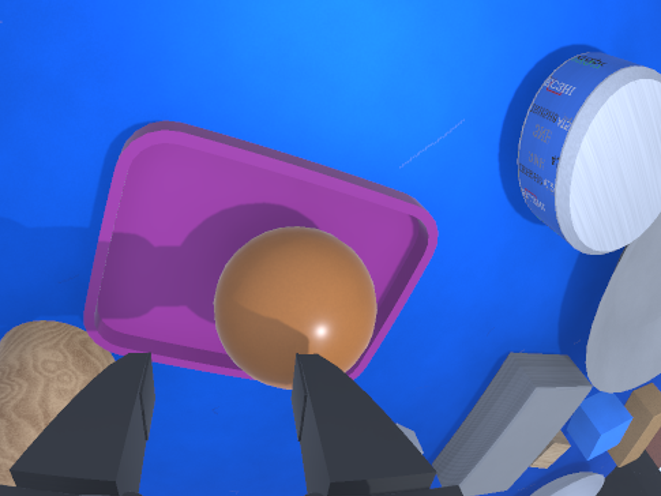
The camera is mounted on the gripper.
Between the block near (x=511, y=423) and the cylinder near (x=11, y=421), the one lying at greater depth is the block.
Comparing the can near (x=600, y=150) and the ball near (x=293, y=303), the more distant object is the can.
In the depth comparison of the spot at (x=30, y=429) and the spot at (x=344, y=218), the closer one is the spot at (x=30, y=429).
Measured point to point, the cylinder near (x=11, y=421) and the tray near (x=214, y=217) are 10.4cm apart.
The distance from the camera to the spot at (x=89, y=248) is 16.7cm.
